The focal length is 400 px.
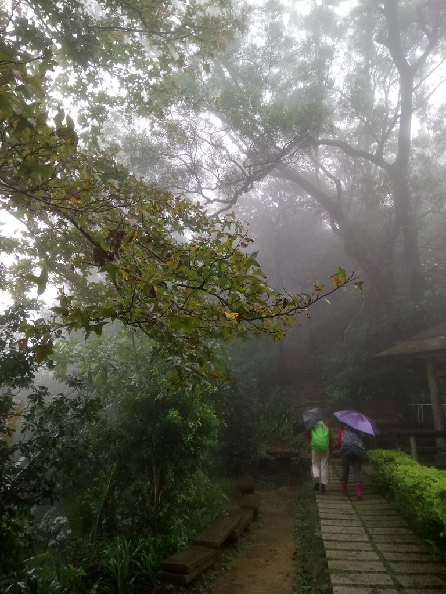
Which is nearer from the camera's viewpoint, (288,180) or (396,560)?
(396,560)

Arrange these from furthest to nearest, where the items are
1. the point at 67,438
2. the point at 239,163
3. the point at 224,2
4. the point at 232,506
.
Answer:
the point at 239,163
the point at 232,506
the point at 224,2
the point at 67,438

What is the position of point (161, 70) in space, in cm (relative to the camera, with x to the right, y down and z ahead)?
(-104, -381, 673)

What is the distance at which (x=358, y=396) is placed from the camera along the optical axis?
13211 millimetres

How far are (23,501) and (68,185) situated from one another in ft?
9.86

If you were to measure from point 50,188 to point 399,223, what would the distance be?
14502 millimetres

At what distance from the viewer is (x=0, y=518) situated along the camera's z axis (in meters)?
3.63

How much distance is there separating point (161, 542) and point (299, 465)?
19.0ft

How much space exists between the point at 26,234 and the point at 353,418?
6.62 m

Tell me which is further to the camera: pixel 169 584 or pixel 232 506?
pixel 232 506

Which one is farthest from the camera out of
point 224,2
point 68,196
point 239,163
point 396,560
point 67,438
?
point 239,163

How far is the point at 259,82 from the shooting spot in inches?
582

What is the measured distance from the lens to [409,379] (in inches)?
512

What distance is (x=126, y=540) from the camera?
5.03 meters

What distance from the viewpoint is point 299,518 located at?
7164 mm

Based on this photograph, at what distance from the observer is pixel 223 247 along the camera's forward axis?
10.2 feet

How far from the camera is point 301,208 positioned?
2227 centimetres

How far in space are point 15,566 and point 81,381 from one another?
83.8 inches

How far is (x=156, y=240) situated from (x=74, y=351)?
242 inches

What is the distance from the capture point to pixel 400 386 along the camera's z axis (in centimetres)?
1274

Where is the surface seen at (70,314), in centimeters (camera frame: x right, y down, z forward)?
(-89, 10, 234)

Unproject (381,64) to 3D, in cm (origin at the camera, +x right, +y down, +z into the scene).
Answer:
(784, -1152, 1988)

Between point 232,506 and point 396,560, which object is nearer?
point 396,560
